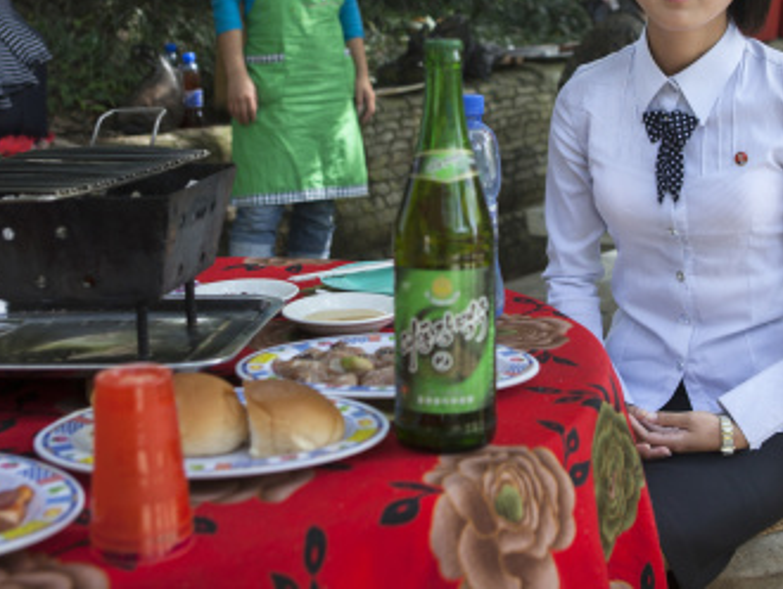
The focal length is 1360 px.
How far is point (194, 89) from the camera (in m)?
6.56
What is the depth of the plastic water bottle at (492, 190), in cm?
245.5
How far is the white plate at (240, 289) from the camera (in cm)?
235.4
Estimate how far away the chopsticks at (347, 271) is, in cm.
249.5
